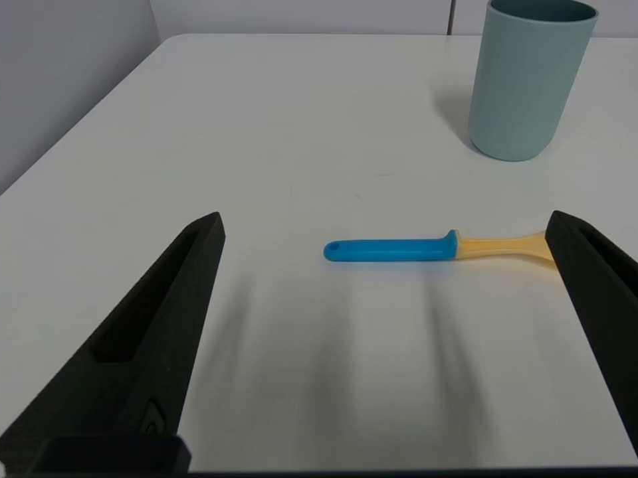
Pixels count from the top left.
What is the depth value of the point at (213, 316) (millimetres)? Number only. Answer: 225
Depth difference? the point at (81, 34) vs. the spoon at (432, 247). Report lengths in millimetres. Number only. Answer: 188
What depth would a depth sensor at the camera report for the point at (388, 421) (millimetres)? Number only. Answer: 176
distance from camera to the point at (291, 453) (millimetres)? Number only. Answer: 170
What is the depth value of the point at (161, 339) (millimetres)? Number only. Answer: 81
